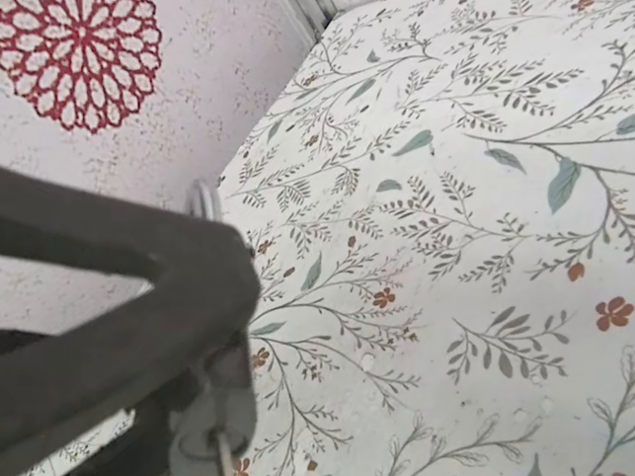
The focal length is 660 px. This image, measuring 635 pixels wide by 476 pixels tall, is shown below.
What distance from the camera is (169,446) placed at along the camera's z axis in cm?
10.9

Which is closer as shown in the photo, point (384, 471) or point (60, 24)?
point (384, 471)

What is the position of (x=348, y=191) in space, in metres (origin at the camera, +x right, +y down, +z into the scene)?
(0.020, -0.032, 0.491)

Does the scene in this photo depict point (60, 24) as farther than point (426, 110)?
Yes

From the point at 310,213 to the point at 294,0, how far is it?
0.370 meters

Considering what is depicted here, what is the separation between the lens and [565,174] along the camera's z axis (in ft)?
1.252

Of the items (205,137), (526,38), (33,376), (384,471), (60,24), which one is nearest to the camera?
(33,376)

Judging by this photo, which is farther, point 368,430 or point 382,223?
point 382,223

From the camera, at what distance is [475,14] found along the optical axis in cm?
55.6

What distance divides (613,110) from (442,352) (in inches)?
6.63

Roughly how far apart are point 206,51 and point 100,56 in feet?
0.407

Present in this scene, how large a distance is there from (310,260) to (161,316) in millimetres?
373

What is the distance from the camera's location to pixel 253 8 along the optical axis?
2.450 ft

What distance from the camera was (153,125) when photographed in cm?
66.8

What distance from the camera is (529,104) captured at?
44.2 centimetres

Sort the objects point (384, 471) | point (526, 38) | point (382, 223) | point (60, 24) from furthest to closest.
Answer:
point (60, 24) > point (526, 38) > point (382, 223) > point (384, 471)

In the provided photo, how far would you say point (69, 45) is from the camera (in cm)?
60.3

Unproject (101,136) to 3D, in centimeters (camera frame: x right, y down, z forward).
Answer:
(-21.2, -9.2, 62.9)

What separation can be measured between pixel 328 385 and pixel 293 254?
128 mm

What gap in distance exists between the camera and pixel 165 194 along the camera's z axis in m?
0.681

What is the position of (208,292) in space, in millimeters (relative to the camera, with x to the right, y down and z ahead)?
(-16, 8, 96)

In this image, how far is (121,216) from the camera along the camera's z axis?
98 millimetres

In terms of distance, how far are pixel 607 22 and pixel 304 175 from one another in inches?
9.19
